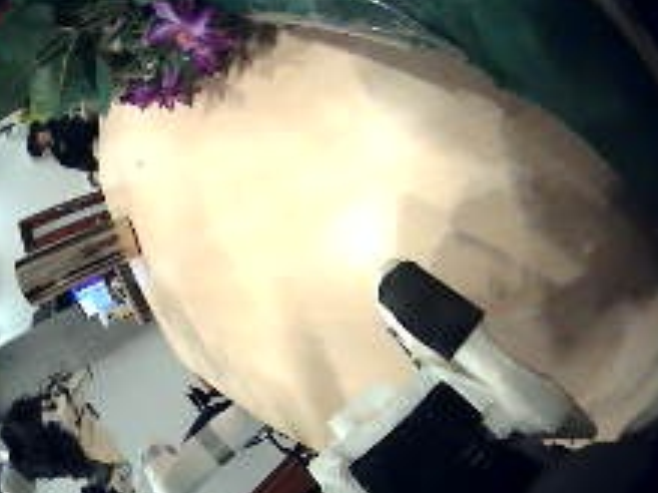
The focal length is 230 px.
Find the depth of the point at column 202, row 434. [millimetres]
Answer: approx. 369 millimetres
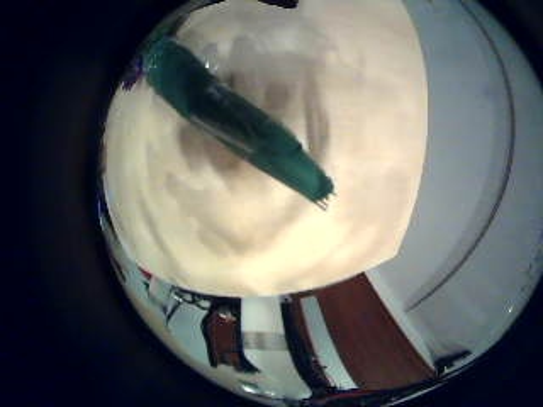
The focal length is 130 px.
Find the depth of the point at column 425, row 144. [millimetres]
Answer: approx. 165 millimetres
